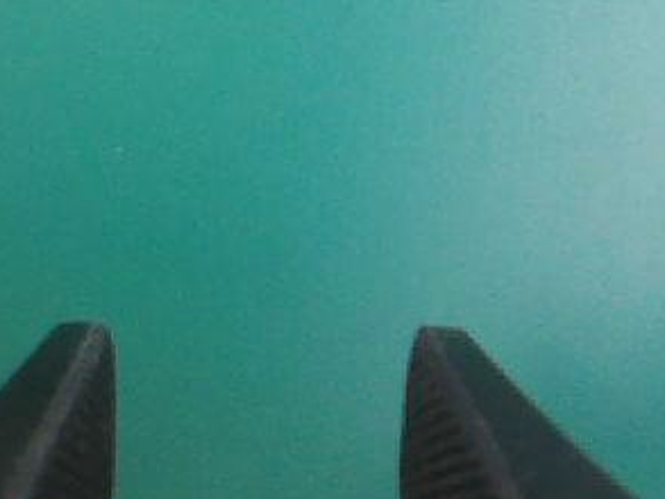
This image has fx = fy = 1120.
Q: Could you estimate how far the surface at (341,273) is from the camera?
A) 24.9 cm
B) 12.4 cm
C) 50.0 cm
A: A) 24.9 cm
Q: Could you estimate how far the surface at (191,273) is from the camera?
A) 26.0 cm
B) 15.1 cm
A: A) 26.0 cm
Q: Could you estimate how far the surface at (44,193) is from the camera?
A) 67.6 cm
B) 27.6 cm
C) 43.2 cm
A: B) 27.6 cm
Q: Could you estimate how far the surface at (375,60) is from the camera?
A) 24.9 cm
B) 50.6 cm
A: A) 24.9 cm
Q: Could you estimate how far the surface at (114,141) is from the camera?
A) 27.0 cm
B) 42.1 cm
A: A) 27.0 cm
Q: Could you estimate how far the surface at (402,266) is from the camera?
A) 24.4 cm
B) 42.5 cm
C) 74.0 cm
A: A) 24.4 cm
